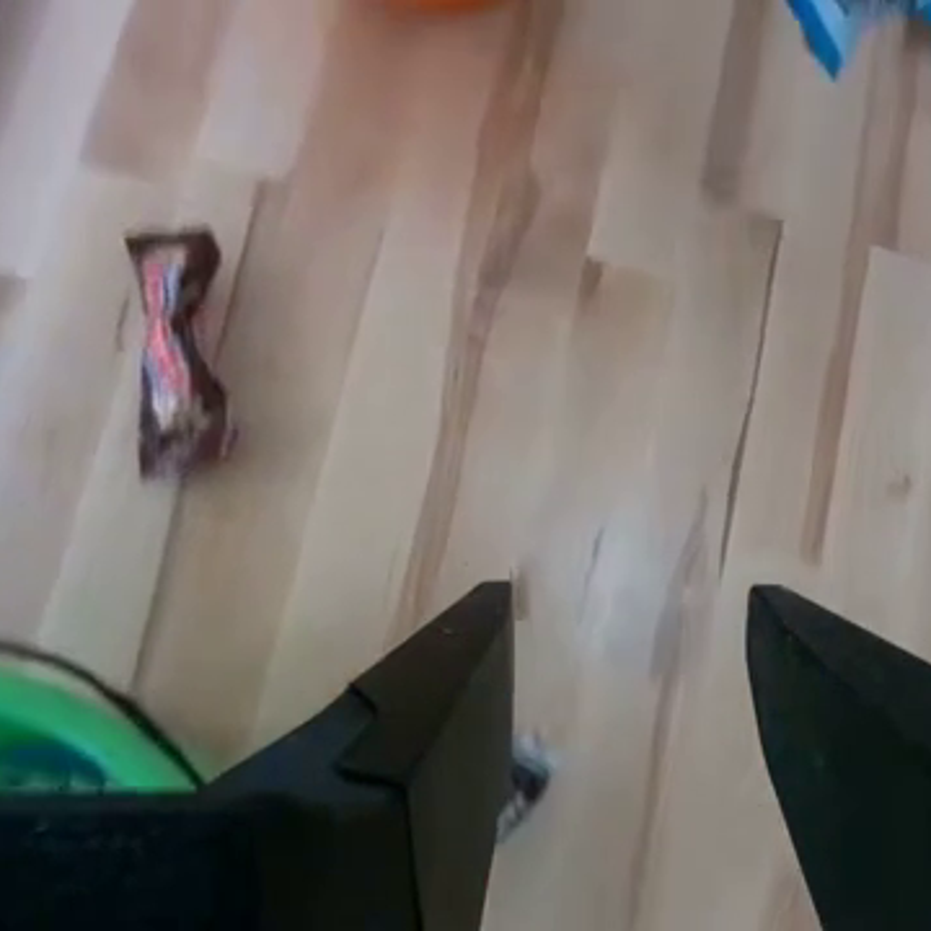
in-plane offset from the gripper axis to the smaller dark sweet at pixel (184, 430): Left 0.15 meters, down 0.04 meters
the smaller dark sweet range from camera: 0.32 meters
